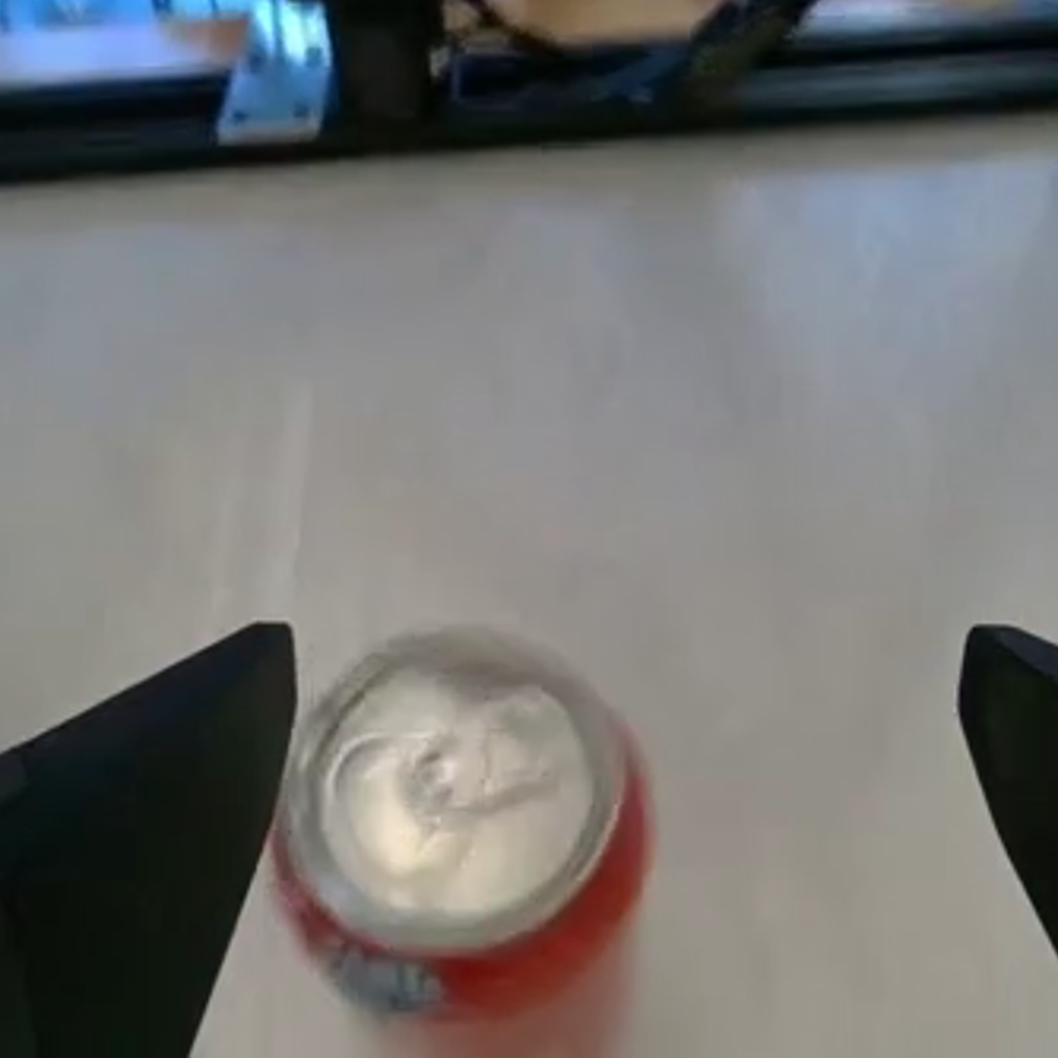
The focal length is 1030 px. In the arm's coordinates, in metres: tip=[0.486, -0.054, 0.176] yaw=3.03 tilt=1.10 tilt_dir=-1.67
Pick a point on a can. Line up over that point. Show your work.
Can: pixel (451, 822)
Where the gripper would land: (586, 892)
Gap right in the image ≈ -0.020 m
Gap up in the image ≈ 0.010 m
Image right, in the arm's axes = (cos(yaw), sin(yaw)) = (cos(3.03), sin(3.03)) = (-0.994, 0.111)
Image up, in the arm's axes = (-sin(yaw), cos(yaw)) = (-0.111, -0.994)
Move = gap right × image right + gap up × image up = -0.020 × (-0.994, 0.111) + 0.010 × (-0.111, -0.994) = (0.019, -0.012) m
Target = tip + move = (0.486, -0.054) + (0.019, -0.012) = (0.505, -0.066) m
Distance to move = √(0.019² + (-0.012)²) = 0.022 m
Lined up before the move (within 0.02 m)? 0.022 ≥ 0.02, so no
